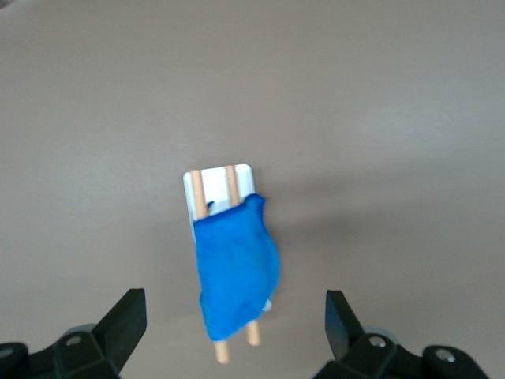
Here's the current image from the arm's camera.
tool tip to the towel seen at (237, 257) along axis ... 21 centimetres
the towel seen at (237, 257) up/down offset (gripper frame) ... 4 centimetres down
